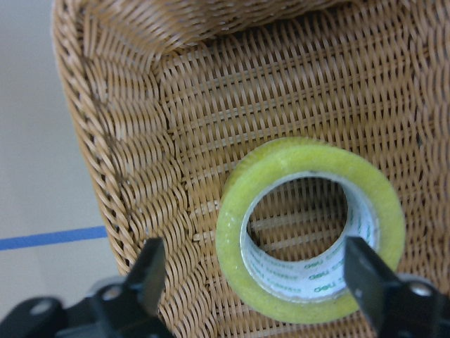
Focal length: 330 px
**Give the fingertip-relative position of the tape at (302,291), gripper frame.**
3.3 centimeters right, 4.8 centimeters down, 4.0 centimeters forward

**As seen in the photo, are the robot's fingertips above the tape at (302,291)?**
yes

